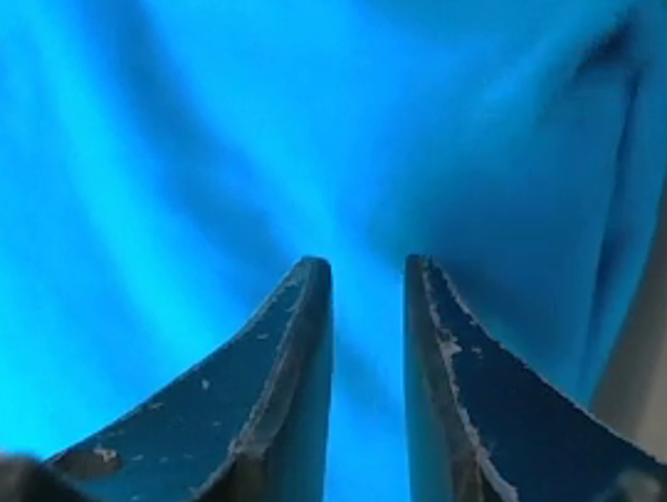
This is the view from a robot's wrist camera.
Work out which of the surface at (1, 194) and the surface at (604, 409) is closer to the camera. Answer: Closer: the surface at (604, 409)
Which one's further back, the surface at (599, 161) or the surface at (206, 181)? Answer: Looks like the surface at (206, 181).
Estimate the camera's range to the surface at (416, 21). (in m) Answer: Roughly 0.134 meters from the viewpoint.
What is the distance between the camera and the surface at (139, 43)? (in m) Answer: Approximately 0.181 meters.
What is the true 3D distance from the surface at (206, 181) to the surface at (1, 194)? (in m) Answer: Roughly 0.075 meters in a straight line.
What's the straight distance from the surface at (599, 161) over to the surface at (604, 409)? (in m) Answer: About 0.060 meters, straight-line.
